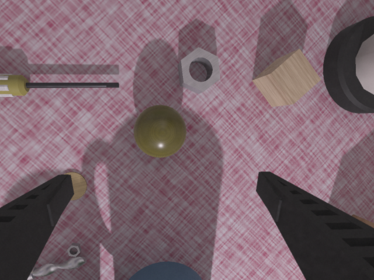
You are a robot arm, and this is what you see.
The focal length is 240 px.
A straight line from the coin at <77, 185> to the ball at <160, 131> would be 9.2 centimeters long.
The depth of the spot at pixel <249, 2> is 22.1 centimeters.
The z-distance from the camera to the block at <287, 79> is 19.8 centimeters.
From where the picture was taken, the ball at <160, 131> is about 17.0 centimeters away.
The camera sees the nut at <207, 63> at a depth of 20.6 centimeters.
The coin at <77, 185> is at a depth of 19.9 centimeters.
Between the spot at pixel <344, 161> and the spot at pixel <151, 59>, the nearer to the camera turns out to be the spot at pixel <151, 59>.
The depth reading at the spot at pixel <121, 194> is 20.9 centimeters.
